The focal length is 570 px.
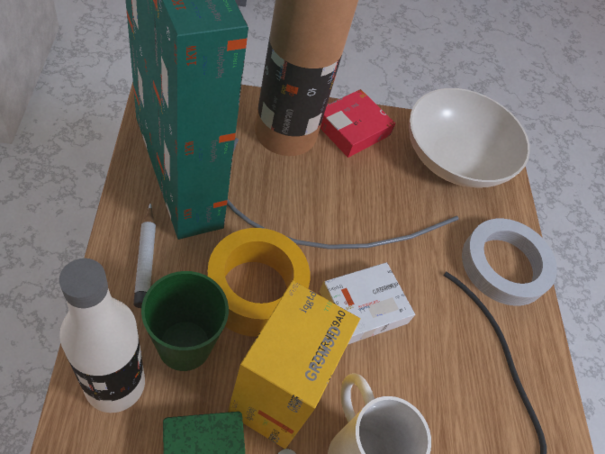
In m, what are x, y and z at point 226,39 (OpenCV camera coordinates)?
(-0.060, -0.148, 0.447)

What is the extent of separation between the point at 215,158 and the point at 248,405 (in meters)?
0.241

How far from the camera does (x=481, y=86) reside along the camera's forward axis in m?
2.328

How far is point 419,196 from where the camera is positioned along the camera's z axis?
2.541 ft

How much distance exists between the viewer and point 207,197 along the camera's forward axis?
0.621 metres

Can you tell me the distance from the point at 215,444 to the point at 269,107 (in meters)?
0.402

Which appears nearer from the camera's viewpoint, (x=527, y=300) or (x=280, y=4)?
(x=280, y=4)

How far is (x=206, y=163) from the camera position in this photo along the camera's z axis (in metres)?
0.570

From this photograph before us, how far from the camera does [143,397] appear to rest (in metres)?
0.567

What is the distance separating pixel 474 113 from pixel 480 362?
377 mm

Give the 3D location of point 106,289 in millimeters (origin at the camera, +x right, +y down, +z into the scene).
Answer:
(-137, 44, 391)

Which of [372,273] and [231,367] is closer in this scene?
[231,367]

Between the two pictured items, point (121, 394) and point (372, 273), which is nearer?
point (121, 394)

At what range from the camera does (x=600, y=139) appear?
2.280 meters

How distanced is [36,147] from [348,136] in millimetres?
1364

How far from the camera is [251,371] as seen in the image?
17.72 inches

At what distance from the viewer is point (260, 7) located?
235.3cm
